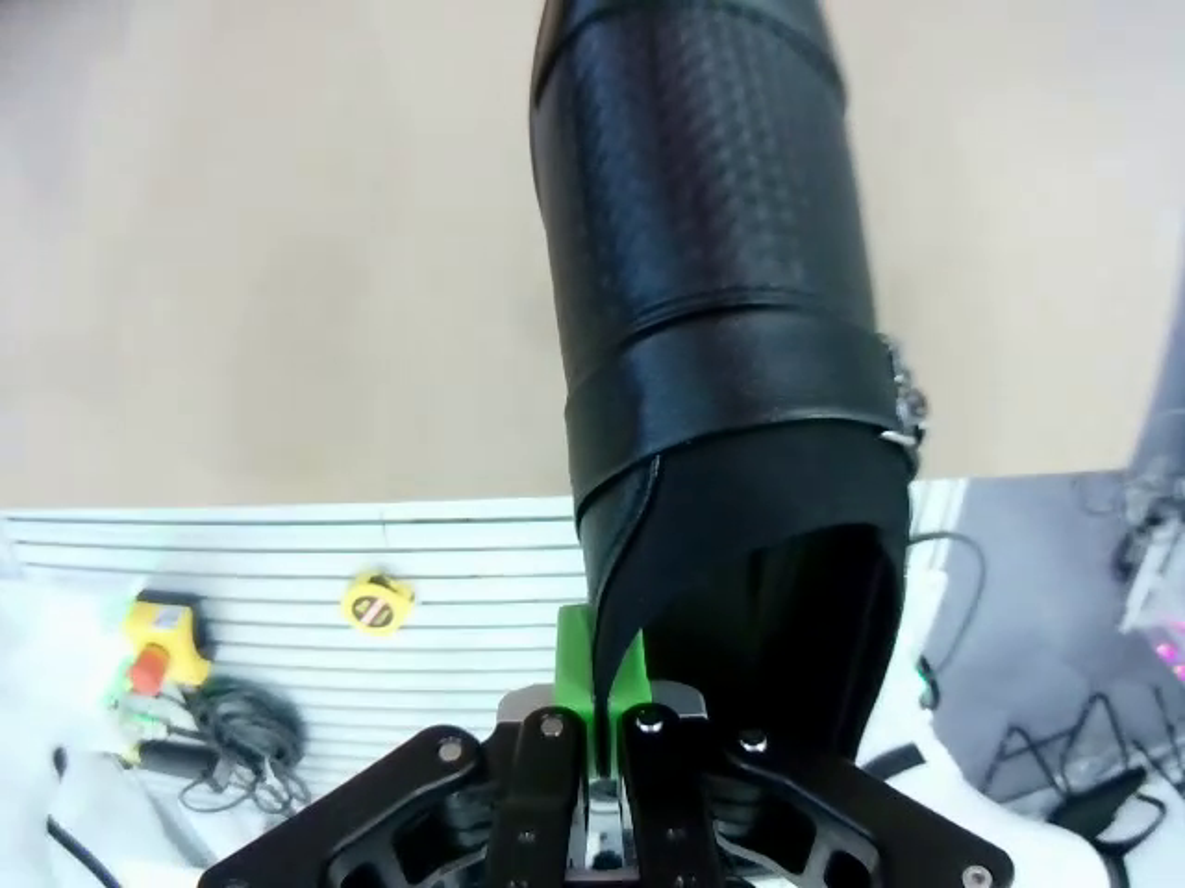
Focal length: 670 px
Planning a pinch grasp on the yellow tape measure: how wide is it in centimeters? 5.8 centimeters
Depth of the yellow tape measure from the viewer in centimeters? 57.5 centimeters
